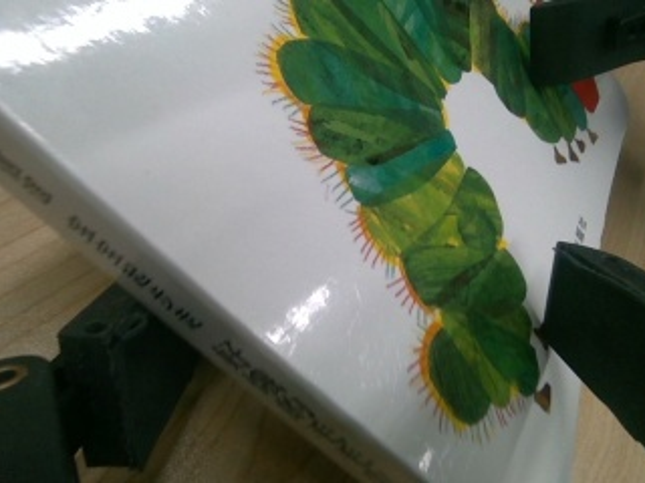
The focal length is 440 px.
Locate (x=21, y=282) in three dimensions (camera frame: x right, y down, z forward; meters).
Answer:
(-0.064, 0.009, 0.094)

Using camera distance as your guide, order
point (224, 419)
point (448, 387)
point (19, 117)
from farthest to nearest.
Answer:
point (224, 419) → point (448, 387) → point (19, 117)

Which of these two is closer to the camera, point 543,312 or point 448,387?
point 448,387

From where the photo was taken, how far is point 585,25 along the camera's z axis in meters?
0.109

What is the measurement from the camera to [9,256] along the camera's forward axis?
0.096 meters

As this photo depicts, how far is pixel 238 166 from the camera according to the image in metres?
0.063

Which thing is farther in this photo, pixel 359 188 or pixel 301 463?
pixel 301 463

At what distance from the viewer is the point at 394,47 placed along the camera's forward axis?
90mm

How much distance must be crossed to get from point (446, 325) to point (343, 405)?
26mm

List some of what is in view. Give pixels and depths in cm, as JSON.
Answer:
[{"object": "cover", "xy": [204, 202], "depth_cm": 5.9}]

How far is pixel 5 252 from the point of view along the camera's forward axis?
3.77 inches

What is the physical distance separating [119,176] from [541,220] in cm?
9.2

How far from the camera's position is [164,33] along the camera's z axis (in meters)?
0.062

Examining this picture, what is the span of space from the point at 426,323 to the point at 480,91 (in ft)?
0.207

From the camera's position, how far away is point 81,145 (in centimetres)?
5.2

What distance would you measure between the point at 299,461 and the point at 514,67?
12.1 cm

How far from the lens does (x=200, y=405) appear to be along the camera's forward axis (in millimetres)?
94

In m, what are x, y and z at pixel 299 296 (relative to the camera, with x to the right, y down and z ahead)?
(-0.003, 0.008, 0.063)
